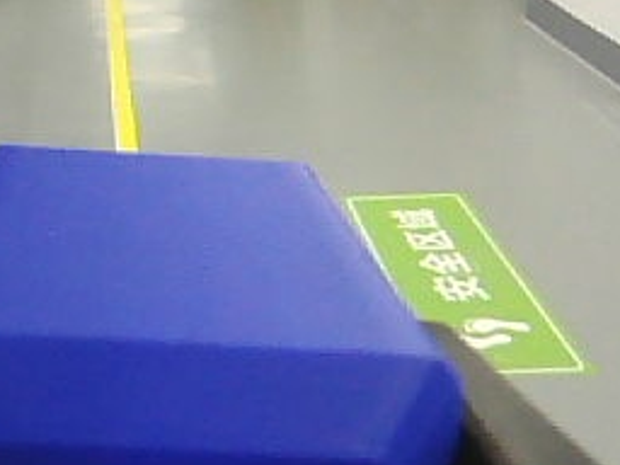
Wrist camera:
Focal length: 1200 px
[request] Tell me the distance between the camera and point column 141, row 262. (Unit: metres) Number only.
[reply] 0.11
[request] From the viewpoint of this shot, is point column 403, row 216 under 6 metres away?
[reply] Yes.
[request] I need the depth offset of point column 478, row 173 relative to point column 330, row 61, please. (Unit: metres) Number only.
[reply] -0.80
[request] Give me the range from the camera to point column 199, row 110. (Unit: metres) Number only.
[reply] 3.25
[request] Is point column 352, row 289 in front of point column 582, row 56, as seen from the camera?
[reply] Yes.
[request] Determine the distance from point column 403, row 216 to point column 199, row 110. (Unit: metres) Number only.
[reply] 0.83
